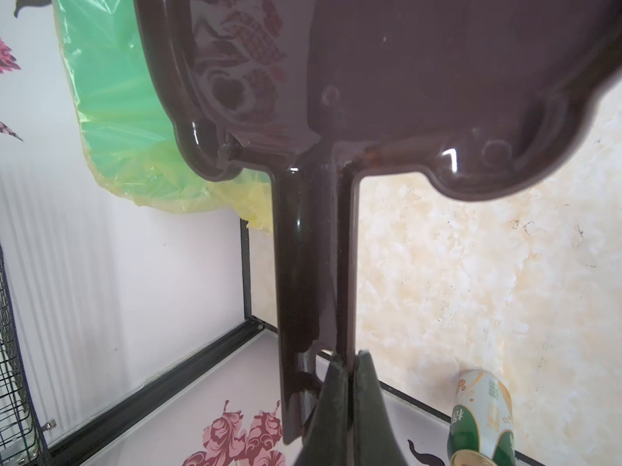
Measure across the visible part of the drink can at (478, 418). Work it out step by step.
Real size ≈ 6.8 cm
Edges: (451, 418), (512, 418)
Size in the image = 512 - 451 = 61 px
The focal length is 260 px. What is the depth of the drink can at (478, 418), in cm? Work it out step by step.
Depth = focal length · real size / size in the image = 260 · 6.8 / 61 = 29.0 cm
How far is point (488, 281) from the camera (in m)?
0.333
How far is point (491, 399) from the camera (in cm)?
31.1
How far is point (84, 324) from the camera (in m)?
0.374
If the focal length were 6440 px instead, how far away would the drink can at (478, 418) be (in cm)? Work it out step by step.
Depth = focal length · real size / size in the image = 6440 · 6.8 / 61 = 717.9 cm
